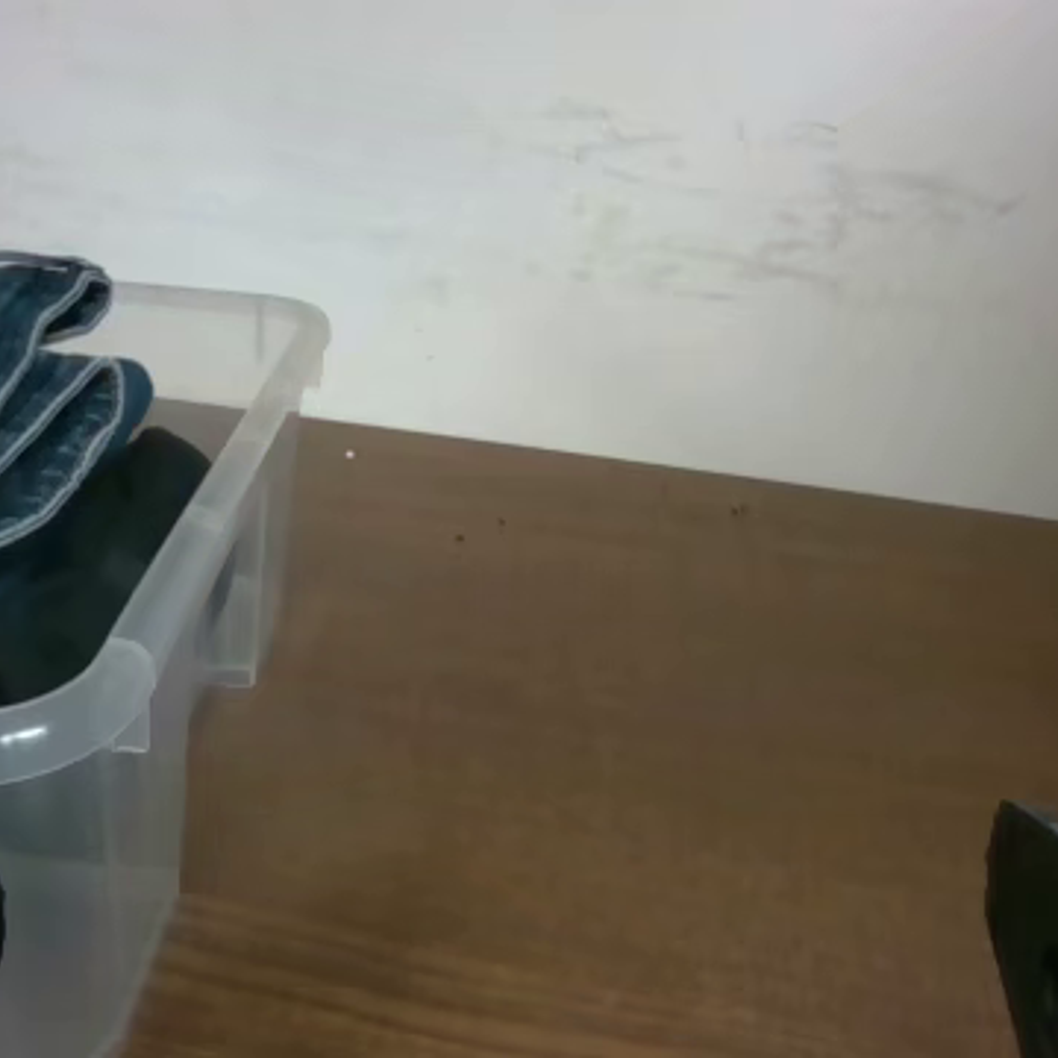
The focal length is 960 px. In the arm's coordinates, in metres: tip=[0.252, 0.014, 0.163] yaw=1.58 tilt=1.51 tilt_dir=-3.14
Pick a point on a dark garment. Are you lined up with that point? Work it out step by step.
Dark garment: at (7, 636)
Where the gripper would land if lowered straight down: below the picture
Error right in the picture ≈ -0.111 m
Error up in the picture ≈ 0.138 m
Picture right, in the arm's axes = (cos(yaw), sin(yaw)) = (cos(1.58), sin(1.58)) = (-0.009, 1.000)
Picture up, in the arm's axes = (-sin(yaw), cos(yaw)) = (-1.000, -0.009)
Move = error right * picture right + error up * picture up = -0.111 * (-0.009, 1.000) + 0.138 * (-1.000, -0.009) = (-0.137, -0.112) m
Goal = tip + move = (0.252, 0.014) + (-0.137, -0.112) = (0.115, -0.098) m
Distance to move = sqrt((-0.137)^2 + (-0.112)^2) = 0.177 m
Lined up (within 0.02 m)? 0.177 >= 0.02, so no
